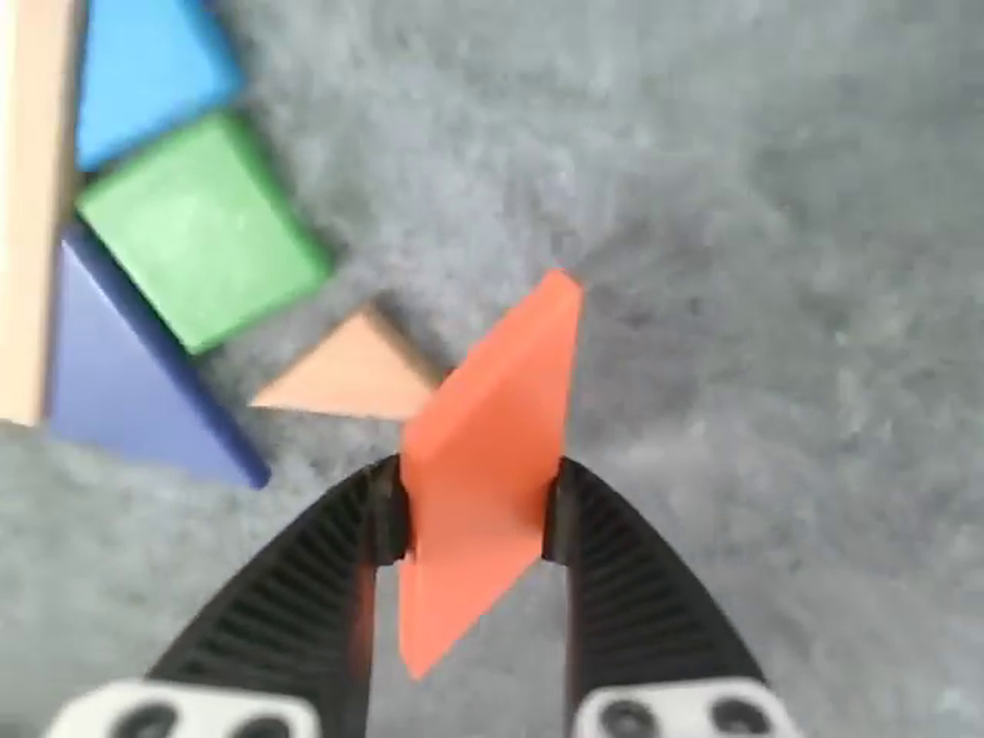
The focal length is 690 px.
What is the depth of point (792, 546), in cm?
17.3
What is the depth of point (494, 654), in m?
0.189
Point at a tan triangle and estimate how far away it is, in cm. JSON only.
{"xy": [351, 377], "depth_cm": 14.7}
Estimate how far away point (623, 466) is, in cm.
16.4
